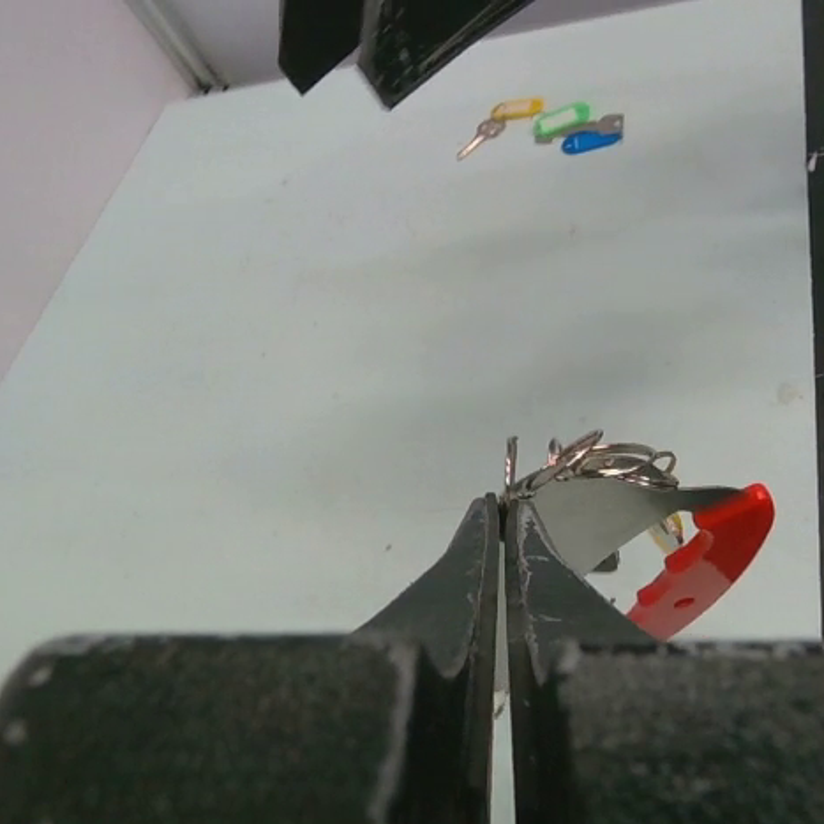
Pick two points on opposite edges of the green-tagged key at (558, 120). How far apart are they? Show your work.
Physical size: about 5.0 cm
Edge pixels: (533, 132), (587, 107)
Size in pixels = sqrt((587 - 533)^2 + (132 - 107)^2) = 60 px
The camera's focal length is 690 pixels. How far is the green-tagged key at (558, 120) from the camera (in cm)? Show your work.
Depth = focal length * physical size / size in pixels = 690 * 5.0 / 60 = 57.5 cm
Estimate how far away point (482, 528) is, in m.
0.123
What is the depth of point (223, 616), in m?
0.443
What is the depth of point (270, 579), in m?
0.446
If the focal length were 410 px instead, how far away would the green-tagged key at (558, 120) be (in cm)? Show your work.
Depth = focal length * physical size / size in pixels = 410 * 5.0 / 60 = 34.2 cm
